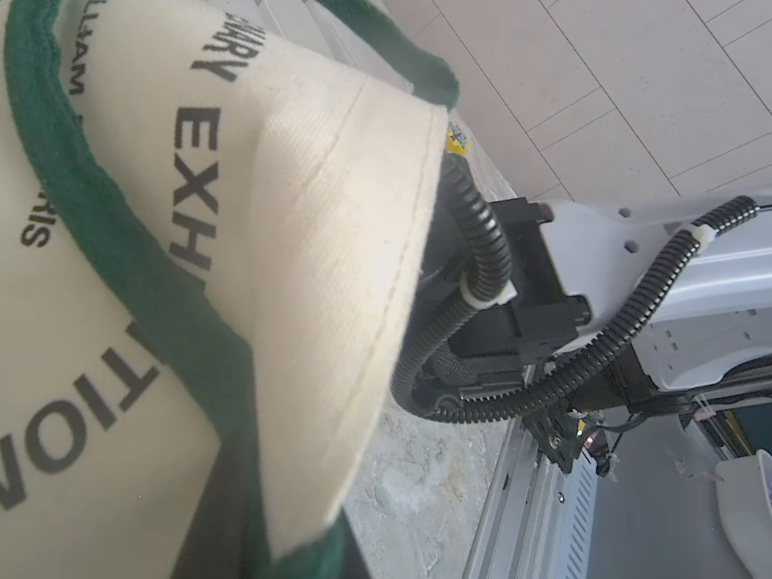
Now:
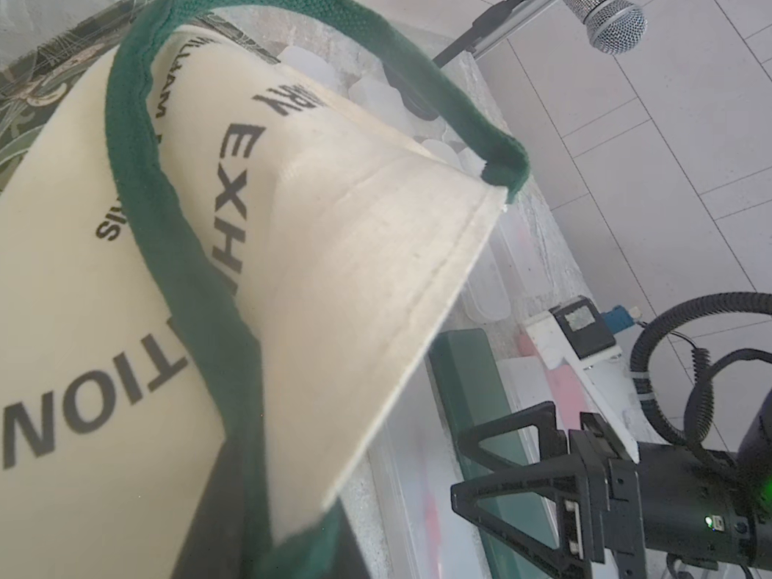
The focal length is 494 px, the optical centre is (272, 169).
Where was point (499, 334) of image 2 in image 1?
hidden
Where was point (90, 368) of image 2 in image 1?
moved
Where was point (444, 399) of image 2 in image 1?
hidden
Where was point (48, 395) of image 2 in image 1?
moved
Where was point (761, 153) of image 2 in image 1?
out of view
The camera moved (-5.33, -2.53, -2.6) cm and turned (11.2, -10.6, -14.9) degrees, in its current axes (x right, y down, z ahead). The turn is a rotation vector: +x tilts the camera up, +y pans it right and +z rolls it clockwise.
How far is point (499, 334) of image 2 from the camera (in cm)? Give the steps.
In image 1: hidden, so can't triangulate
Estimated depth ≈ 54.6 cm
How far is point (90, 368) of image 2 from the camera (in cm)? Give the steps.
In image 1: it moved, so can't triangulate
Estimated depth ≈ 11.3 cm
